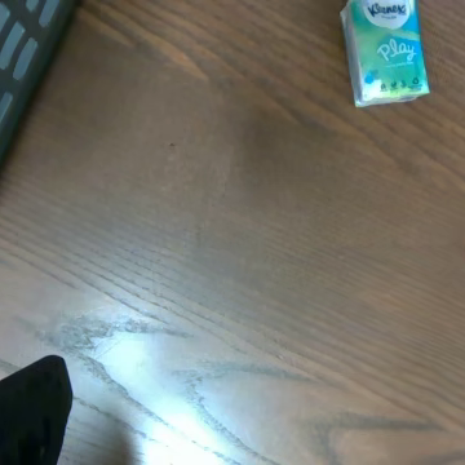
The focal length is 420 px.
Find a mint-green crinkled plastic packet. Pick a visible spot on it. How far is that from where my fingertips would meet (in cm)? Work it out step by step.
Where the fingertips would meet: at (265, 381), depth ≈ 9.5 cm
Mint-green crinkled plastic packet: at (388, 71), depth ≈ 30.0 cm
Forward = object depth - fingertip depth = 30.0 - 9.5 = 20.5 cm
Right of the fingertips ≈ 8.6 cm
Down from the fingertips ≈ -15.0 cm
Distance = √(forward² + right² + down²) = √(20.5² + 8.6² + (-15.0)²) = 26.8 cm
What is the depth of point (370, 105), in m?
0.331
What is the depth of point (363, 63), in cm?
30.1
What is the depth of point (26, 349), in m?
0.308
